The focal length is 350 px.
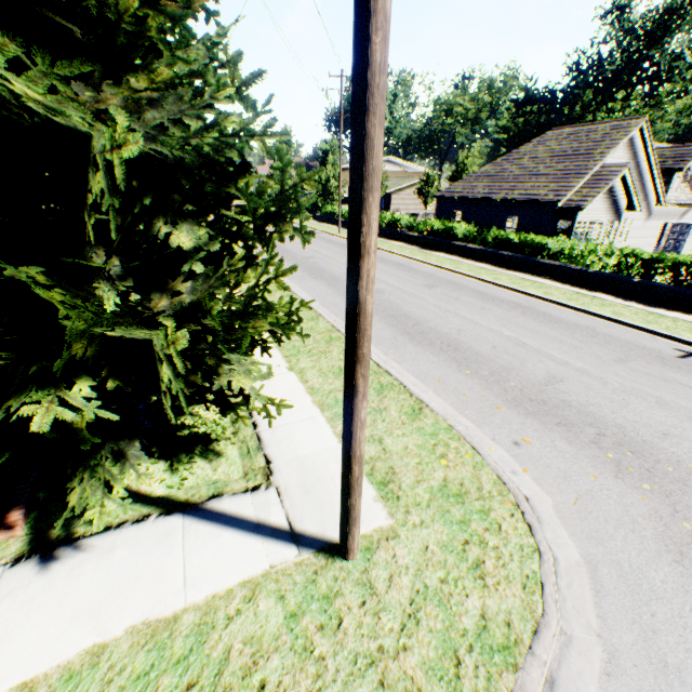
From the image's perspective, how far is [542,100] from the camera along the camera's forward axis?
6925 cm

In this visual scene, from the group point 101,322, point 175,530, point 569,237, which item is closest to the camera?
point 101,322

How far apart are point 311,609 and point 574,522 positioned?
11.2 feet

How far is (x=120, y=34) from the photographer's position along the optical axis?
114 inches

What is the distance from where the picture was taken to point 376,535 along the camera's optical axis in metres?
4.05

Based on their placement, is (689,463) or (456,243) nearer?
(689,463)

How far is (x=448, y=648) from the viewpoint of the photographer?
308 cm

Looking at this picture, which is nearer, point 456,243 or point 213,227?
point 213,227

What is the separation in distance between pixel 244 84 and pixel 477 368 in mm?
7105

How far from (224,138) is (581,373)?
28.5 feet

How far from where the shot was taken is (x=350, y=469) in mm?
3242

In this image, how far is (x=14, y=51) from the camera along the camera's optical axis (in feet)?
6.68

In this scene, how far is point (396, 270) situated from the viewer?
1788cm

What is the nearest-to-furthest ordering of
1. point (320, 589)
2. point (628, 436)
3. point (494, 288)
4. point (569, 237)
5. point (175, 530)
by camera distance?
point (320, 589), point (175, 530), point (628, 436), point (494, 288), point (569, 237)

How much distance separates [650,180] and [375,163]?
29127mm

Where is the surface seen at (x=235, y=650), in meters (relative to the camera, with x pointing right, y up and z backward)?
(-0.97, -2.66, -3.02)

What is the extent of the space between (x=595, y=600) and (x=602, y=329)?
9677 millimetres

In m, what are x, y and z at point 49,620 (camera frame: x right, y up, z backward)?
(-2.74, -2.53, -3.20)

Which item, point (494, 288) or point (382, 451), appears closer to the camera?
point (382, 451)

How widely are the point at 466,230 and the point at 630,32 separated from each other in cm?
7639

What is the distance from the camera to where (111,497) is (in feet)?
10.7

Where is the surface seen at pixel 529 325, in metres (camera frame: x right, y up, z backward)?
(5.79, 0.63, -10.92)

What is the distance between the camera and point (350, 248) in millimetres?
2445
